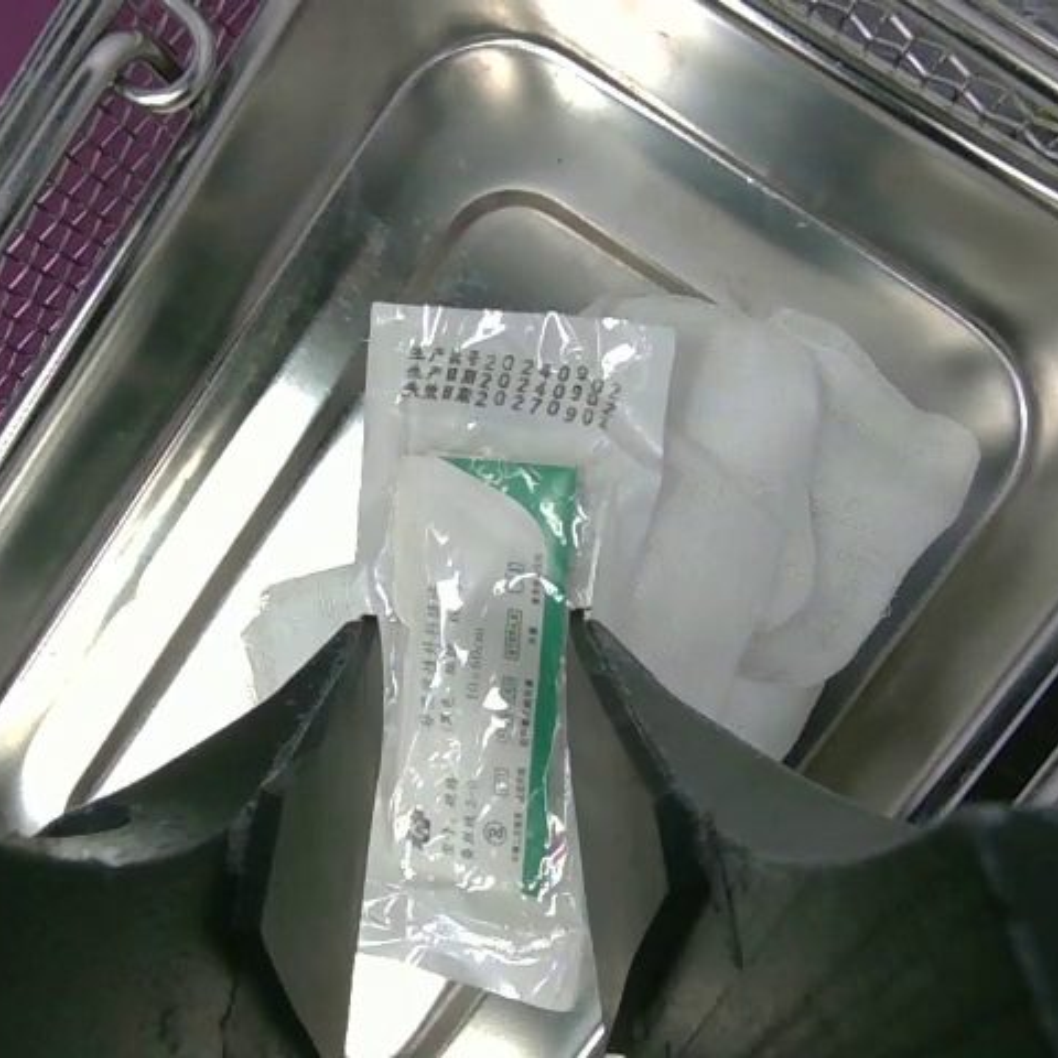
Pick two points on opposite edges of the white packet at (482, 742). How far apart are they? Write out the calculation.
True size ≈ 11.0 cm
Edges: (460, 980), (524, 315)
Apparent size = √((524 - 460)² + (980 - 315)²) = 668 px
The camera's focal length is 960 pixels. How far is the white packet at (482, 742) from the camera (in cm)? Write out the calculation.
Distance from the camera = focal length × true size / apparent size = 960 × 11.0 / 668 = 15.8 cm
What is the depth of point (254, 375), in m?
0.20
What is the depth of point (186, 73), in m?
0.14
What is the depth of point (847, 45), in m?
0.14
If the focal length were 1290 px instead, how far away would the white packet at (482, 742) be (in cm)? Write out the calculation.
Distance from the camera = focal length × true size / apparent size = 1290 × 11.0 / 668 = 21.2 cm
